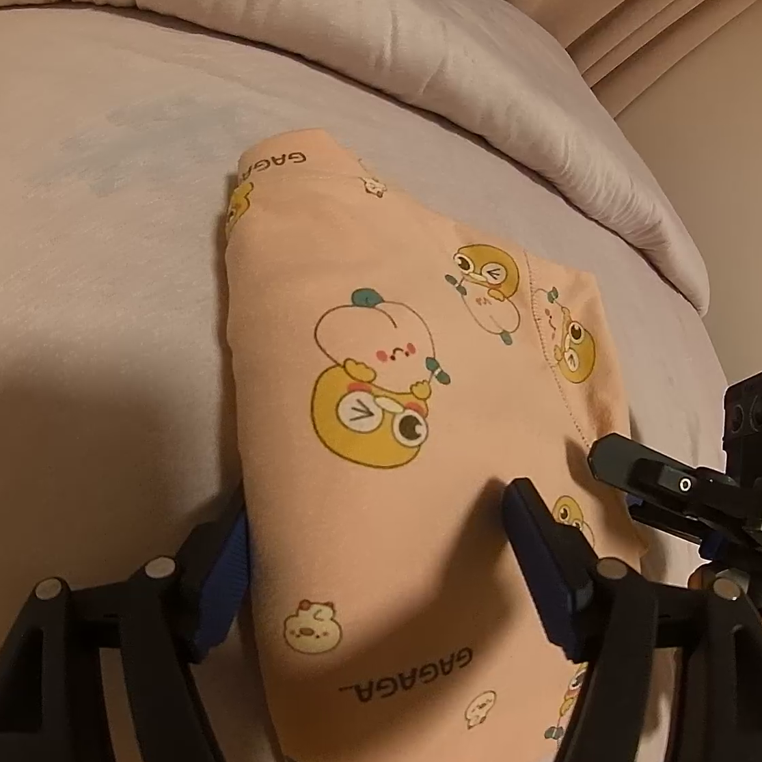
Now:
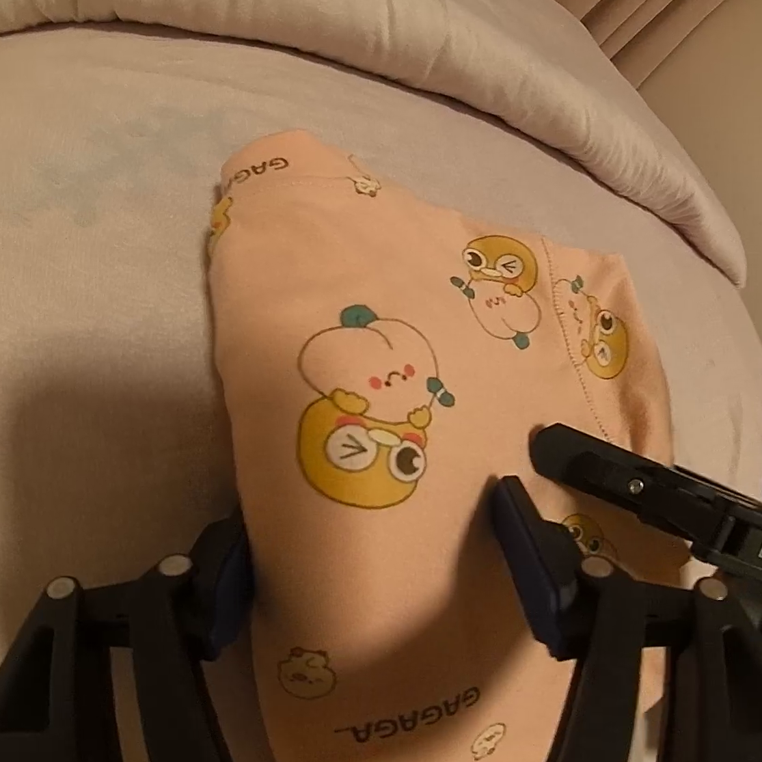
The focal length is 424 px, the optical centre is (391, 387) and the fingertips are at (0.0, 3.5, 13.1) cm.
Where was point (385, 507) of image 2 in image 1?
[390, 468]
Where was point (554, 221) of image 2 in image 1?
[534, 237]
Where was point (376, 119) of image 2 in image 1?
[378, 130]
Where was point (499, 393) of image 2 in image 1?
[487, 379]
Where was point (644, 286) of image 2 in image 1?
[611, 304]
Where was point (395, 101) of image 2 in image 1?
[392, 114]
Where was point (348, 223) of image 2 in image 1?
[360, 216]
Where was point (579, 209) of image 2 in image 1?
[555, 228]
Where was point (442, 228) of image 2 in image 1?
[439, 232]
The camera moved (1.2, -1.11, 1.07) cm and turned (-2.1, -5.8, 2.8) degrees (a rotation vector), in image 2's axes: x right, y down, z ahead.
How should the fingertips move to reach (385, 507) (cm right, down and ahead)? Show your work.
In image 1: (390, 468)
Lens distortion: small
With the camera's turn undone = (390, 468) rotated by (2.1, 5.8, -2.8) degrees = (437, 451)
Disparity in y = 451 - 507 = -56 px
Pixels from centre = 451 - 387 = 64 px
Depth = (focal length * move down - pixels from centre * move ahead) / disparity = (424 * (-1.11) - 64 * 1.07) / (-56) = (-470.64 - 68.48) / (-56) = -539.12 / (-56) = 9.6 cm
Right of the camera = (x - centre x) * depth / focal length = (385 - 391) * 9.6 / 424 = -0.1 cm
Down from the camera = (y - centre y) * depth / focal length = (507 - 387) * 9.6 / 424 = 2.7 cm
Offset = (right, down, depth) - fingertips = (-0.1, 2.7, 9.6) - (0.0, 3.5, 13.1) = (-0.1, -0.8, -3.5) cm
Between the fingers? maybe
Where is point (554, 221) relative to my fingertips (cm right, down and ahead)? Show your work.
In image 1: (534, 237)
Lens distortion: too large to triangulate
Depth ≈ 22.7 cm
Right of the camera ≈ 9.8 cm
Down from the camera ≈ -10.0 cm
Offset = (right, down, depth) - fingertips = (9.8, -10.0, 22.7) - (0.0, 3.5, 13.1) = (9.8, -13.5, 9.6) cm
Between the fingers? no
